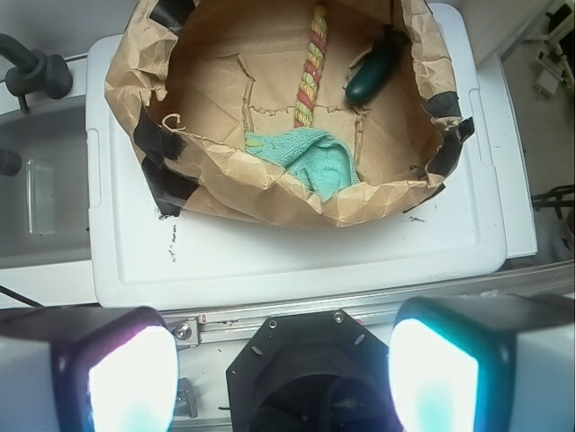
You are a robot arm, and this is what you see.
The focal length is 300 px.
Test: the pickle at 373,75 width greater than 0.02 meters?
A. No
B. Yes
B

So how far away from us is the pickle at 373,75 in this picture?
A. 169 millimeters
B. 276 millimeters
B

